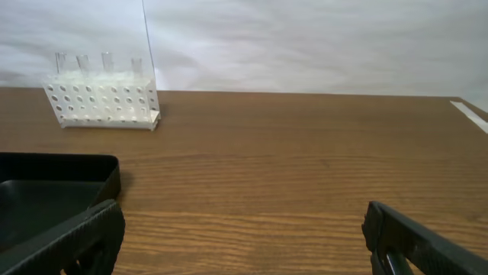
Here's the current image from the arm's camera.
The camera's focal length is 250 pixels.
In this image, the tray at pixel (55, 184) sits on the gripper's left.
Counting only the direction the gripper points, the tray is ahead of the jaw tips by 161 millimetres.
